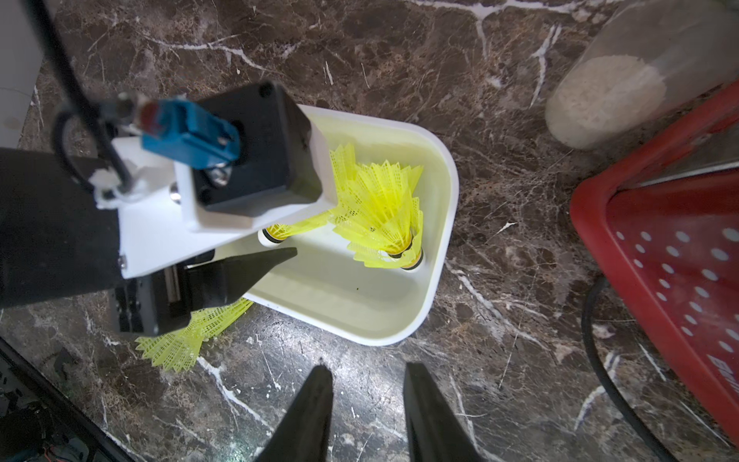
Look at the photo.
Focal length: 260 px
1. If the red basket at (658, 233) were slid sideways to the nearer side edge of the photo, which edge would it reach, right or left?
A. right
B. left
A
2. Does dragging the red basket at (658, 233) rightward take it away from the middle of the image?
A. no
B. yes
B
